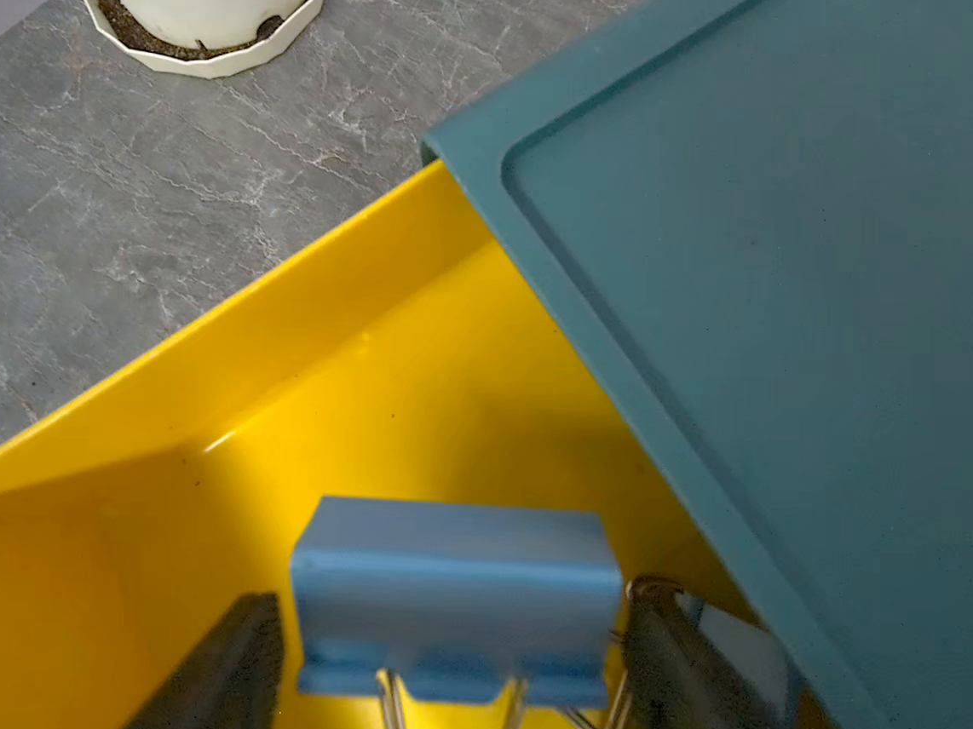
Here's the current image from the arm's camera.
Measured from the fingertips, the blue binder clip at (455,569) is 1.5 cm away.
